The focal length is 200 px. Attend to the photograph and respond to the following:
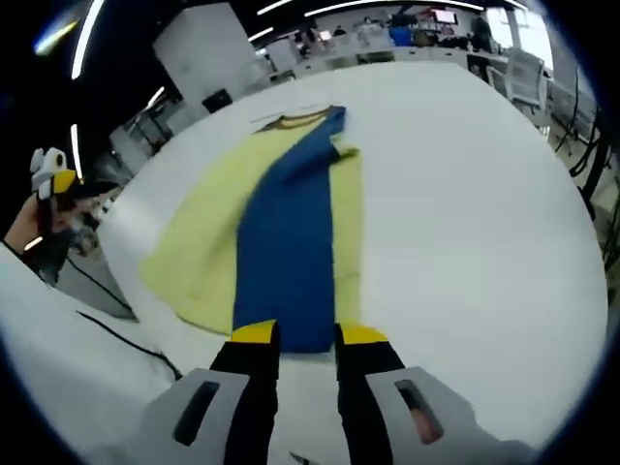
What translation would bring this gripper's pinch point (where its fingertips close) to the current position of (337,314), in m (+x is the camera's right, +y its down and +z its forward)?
(0.010, 0.002, 0.008)

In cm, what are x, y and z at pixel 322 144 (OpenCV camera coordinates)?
(2.0, -11.7, 25.3)

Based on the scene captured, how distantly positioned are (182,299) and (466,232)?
11.63 inches

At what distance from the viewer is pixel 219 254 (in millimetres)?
217

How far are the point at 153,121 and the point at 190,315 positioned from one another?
7.481 m

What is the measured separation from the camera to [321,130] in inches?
11.51

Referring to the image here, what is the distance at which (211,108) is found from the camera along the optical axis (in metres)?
2.223

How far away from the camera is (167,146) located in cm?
132.9

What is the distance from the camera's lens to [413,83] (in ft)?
1.259

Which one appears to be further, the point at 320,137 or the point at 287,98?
the point at 287,98

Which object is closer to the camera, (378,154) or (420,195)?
(420,195)

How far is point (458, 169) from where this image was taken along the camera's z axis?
0.174m

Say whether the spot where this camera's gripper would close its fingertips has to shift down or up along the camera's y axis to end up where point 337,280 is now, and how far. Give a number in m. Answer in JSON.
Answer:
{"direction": "up", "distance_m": 0.020}

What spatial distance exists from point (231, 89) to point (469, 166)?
316.5 centimetres

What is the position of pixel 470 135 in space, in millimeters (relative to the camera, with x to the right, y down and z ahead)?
(234, -141, 199)

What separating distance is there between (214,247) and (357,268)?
0.165m

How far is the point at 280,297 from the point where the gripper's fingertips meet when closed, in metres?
0.045

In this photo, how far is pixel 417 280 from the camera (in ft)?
0.430

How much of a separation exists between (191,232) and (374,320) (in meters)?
0.259

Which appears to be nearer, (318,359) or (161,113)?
(318,359)

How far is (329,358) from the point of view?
0.120m

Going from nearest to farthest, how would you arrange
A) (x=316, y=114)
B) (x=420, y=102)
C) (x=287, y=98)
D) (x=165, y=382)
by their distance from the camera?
1. (x=165, y=382)
2. (x=420, y=102)
3. (x=316, y=114)
4. (x=287, y=98)

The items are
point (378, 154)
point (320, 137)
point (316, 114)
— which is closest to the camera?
point (378, 154)

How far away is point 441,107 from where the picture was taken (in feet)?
0.879

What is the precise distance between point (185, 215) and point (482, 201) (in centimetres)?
40.7

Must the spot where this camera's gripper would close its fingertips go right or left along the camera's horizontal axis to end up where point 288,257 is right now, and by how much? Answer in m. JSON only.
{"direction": "left", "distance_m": 0.028}

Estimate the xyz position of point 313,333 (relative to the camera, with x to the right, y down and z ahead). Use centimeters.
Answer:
(0.5, 7.0, 13.3)
